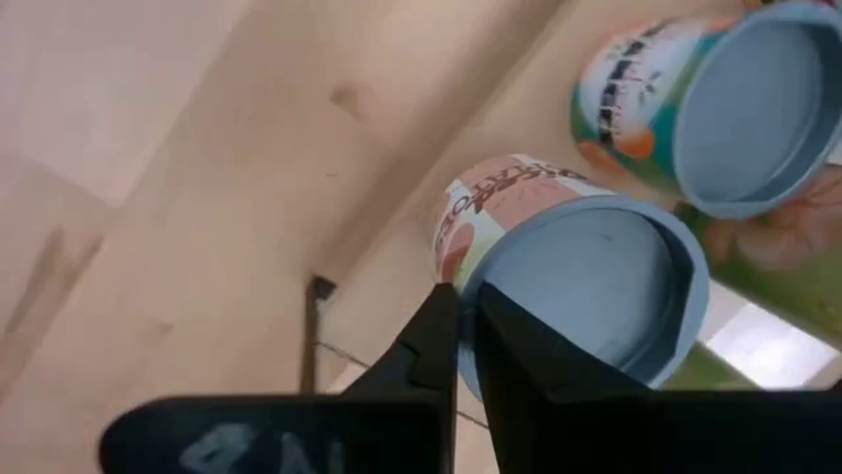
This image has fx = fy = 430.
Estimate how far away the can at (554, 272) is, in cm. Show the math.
Physical size ≈ 7.1 cm
Edge pixels: (439, 279), (705, 263)
Apparent size = sqrt((705 - 439)^2 + (279 - 263)^2) = 266 px
Distance = focal length * physical size / apparent size = 430 * 7.1 / 266 = 11.5 cm
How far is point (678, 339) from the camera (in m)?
0.116
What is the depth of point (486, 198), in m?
0.126
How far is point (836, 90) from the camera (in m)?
0.139
